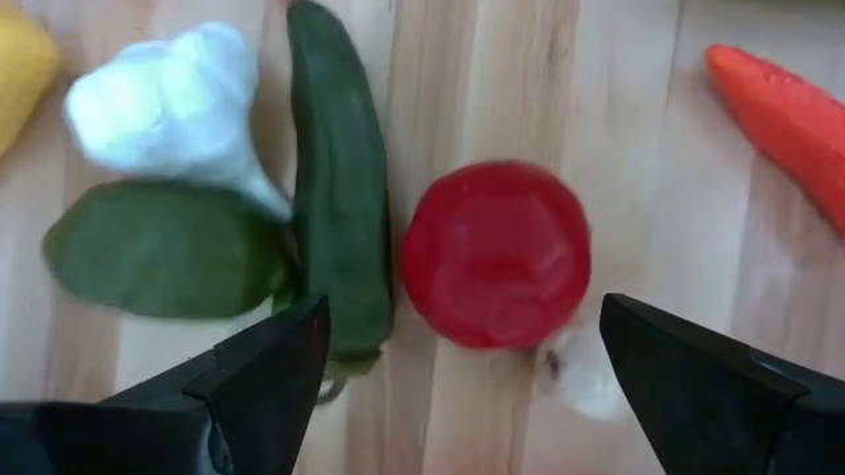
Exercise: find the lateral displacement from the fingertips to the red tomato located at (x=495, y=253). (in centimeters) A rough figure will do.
1 to the right
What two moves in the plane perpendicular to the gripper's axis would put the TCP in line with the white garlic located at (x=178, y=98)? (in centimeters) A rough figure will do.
8 to the left and 5 up
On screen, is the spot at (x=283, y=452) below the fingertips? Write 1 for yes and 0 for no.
1
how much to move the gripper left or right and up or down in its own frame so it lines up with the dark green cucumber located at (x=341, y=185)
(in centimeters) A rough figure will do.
4 to the left and 2 up
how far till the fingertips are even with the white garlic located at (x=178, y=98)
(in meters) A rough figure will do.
0.04
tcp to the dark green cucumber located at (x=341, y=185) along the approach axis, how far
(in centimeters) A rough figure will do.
5
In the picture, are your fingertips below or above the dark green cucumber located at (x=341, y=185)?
below
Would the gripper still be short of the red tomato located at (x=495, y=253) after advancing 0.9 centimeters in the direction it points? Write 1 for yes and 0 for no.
1
